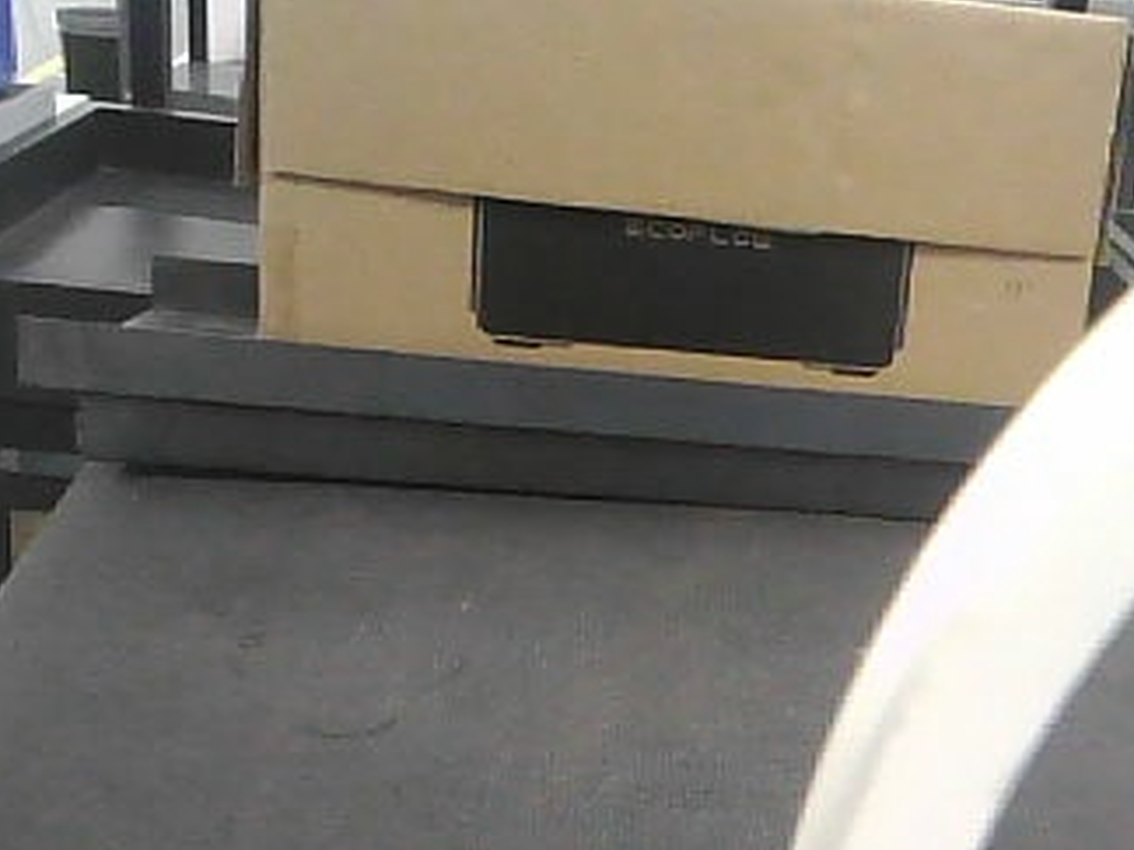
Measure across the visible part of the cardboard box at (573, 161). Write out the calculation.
Actual size: about 44.8 cm
Edge pixels: (260, 127), (1099, 218)
Size in pixels = sqrt((1099 - 260)^2 + (218 - 127)^2) = 844 px
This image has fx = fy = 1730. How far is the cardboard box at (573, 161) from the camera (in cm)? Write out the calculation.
Distance from the camera = focal length * actual size / size in pixels = 1730 * 44.8 / 844 = 91.8 cm
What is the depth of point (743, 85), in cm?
91.1
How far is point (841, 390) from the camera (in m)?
0.981
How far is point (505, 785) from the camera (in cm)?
70.4
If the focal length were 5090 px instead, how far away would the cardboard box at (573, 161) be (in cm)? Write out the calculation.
Distance from the camera = focal length * actual size / size in pixels = 5090 * 44.8 / 844 = 270.2 cm
